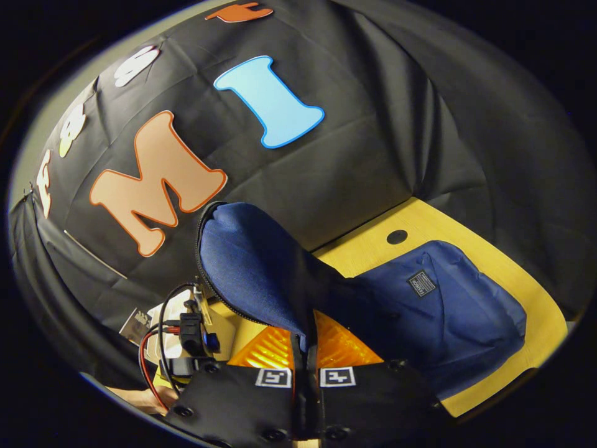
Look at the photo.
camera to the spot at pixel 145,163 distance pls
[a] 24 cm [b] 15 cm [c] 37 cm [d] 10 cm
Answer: c
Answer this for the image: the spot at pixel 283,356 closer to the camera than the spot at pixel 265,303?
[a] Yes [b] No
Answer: a
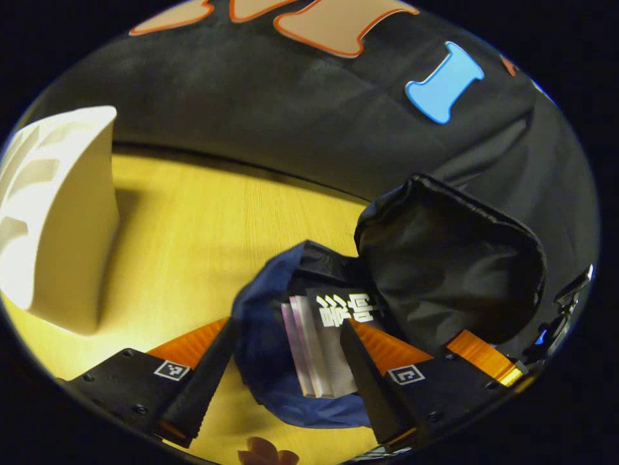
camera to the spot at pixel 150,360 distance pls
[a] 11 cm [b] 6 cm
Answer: b
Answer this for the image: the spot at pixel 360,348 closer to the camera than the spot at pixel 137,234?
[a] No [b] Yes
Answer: b
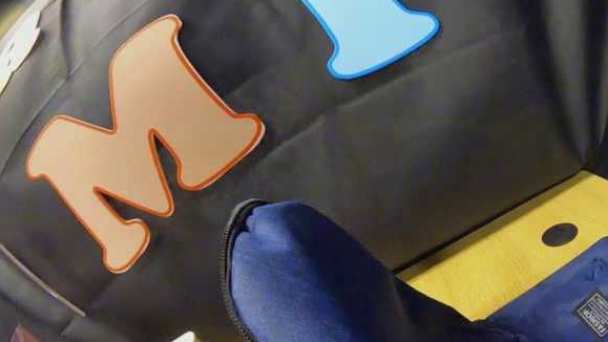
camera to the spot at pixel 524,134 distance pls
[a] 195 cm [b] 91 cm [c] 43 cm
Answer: c
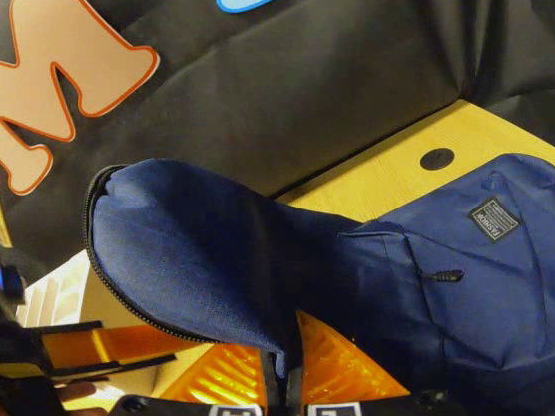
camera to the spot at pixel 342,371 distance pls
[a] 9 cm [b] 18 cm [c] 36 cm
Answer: a
